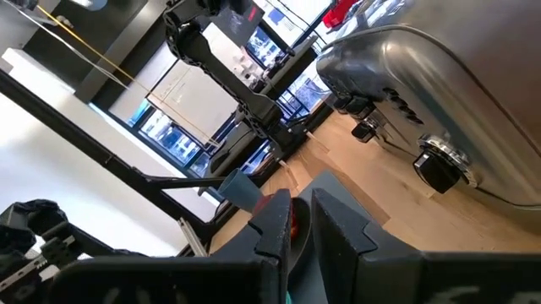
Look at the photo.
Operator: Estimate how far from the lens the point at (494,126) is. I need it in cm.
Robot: About 16.8 centimeters
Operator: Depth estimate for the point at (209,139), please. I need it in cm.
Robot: About 325.1 centimeters
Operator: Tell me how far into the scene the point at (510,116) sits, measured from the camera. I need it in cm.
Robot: About 16.1 centimeters
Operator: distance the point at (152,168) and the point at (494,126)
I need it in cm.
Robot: About 349.5 centimeters
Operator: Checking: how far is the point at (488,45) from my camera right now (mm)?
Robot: About 150 millimeters
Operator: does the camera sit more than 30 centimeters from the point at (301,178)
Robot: Yes
